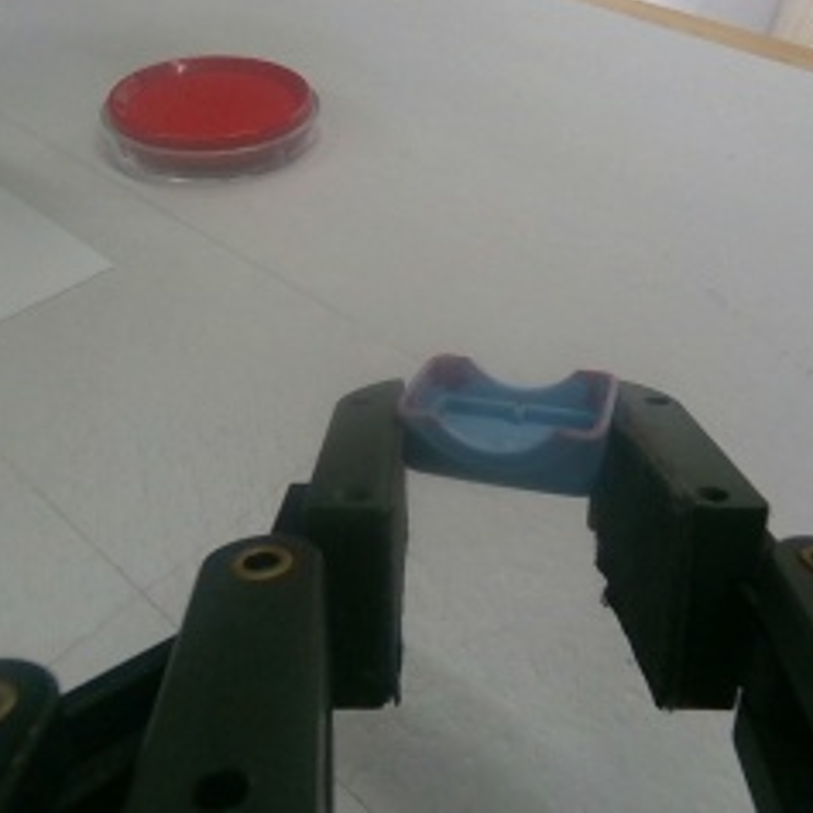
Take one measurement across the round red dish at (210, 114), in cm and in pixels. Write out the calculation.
True size ≈ 7.4 cm
Edge pixels: (104, 121), (313, 110)
Size in the image = √((313 − 104)² + (121 − 110)²) = 209 px
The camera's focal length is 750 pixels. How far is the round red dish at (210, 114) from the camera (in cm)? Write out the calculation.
Distance = focal length × true size ÷ size in the image = 750 × 7.4 ÷ 209 = 26.6 cm
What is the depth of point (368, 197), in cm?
26.2
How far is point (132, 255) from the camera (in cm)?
23.1
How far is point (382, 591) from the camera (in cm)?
7.5
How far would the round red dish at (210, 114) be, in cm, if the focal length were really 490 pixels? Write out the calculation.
Distance = focal length × true size ÷ size in the image = 490 × 7.4 ÷ 209 = 17.3 cm
